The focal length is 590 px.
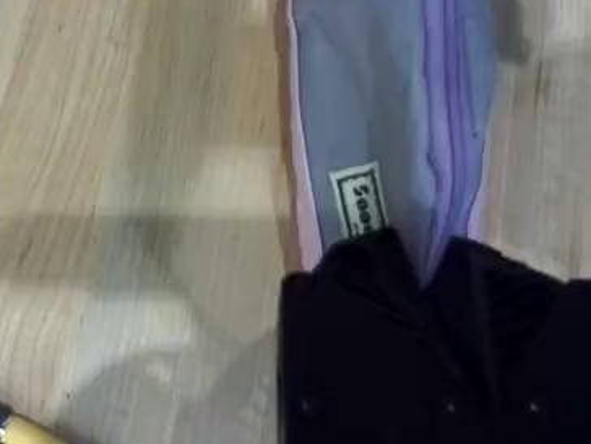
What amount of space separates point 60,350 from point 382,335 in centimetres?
15.2

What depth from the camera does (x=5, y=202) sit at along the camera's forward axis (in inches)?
9.15

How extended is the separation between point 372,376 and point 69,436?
0.516 ft

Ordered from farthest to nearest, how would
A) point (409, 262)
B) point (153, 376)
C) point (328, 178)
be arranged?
point (153, 376) → point (328, 178) → point (409, 262)

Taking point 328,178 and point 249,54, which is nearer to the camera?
point 328,178

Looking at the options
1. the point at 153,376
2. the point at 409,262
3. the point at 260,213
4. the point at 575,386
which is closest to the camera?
the point at 575,386

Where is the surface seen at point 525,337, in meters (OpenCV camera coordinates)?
(0.049, 0.025, 0.131)

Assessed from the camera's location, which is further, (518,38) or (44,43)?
(518,38)

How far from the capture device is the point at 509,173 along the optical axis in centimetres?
29.2

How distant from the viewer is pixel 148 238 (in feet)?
0.803

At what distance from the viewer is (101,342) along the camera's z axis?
0.770 feet

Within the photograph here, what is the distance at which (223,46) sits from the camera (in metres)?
0.265

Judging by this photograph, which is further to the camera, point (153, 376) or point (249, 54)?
point (249, 54)

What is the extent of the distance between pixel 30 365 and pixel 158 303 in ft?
0.176

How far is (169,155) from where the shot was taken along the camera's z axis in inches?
9.92

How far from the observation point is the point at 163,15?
260 millimetres

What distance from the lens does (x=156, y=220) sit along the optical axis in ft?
0.809

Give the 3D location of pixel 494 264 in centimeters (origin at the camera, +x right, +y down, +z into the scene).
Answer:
(5.1, 1.1, 15.4)

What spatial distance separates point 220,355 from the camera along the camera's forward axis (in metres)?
0.246

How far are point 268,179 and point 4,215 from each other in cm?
11.0

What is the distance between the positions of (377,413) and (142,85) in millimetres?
189

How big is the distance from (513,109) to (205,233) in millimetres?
166

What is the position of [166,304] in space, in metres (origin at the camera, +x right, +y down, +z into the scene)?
(-0.053, 0.034, 0.243)
